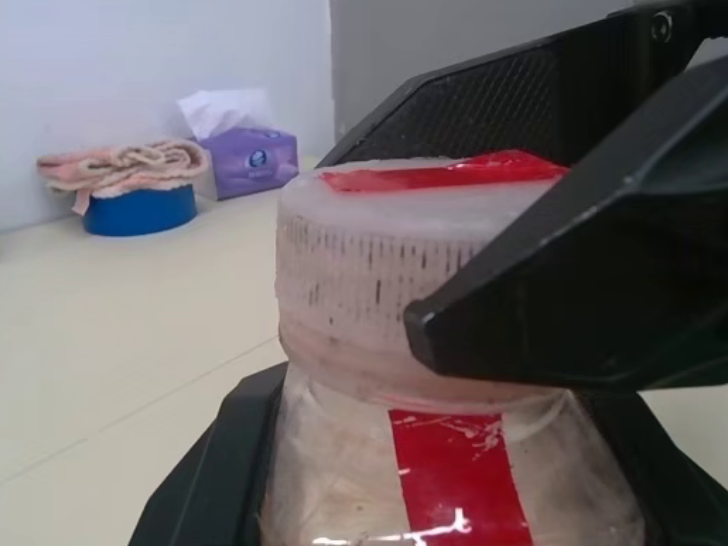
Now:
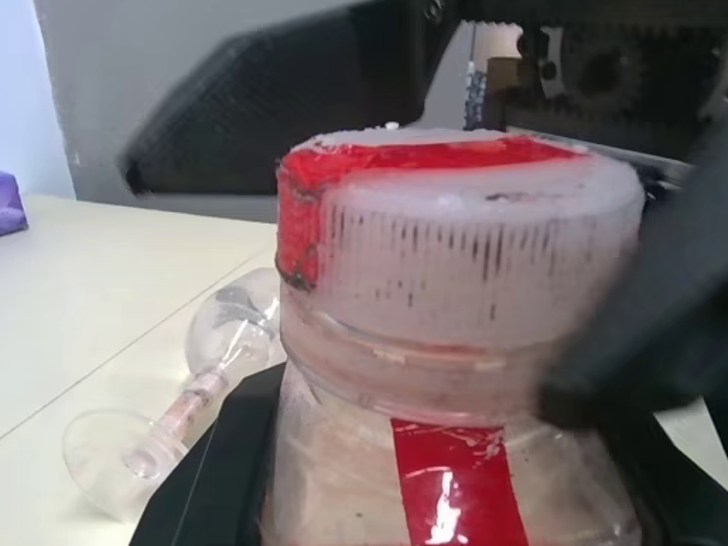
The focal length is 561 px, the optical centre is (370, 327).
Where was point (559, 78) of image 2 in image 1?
out of view
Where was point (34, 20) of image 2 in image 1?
[326, 3]
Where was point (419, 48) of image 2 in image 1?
moved
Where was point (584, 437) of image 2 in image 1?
on the gripper
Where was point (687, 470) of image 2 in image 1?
on the gripper
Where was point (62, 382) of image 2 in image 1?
hidden
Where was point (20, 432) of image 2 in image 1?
hidden
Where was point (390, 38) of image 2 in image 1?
moved
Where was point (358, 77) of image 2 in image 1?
moved
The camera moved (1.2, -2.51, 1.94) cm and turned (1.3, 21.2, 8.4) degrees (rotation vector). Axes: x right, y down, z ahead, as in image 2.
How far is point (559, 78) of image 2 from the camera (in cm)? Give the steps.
Same point in image 1: out of view, so can't triangulate
Estimated depth: about 11.2 cm
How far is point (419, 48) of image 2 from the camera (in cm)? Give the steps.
Same point in image 1: it moved, so can't triangulate
Estimated depth: about 10.9 cm
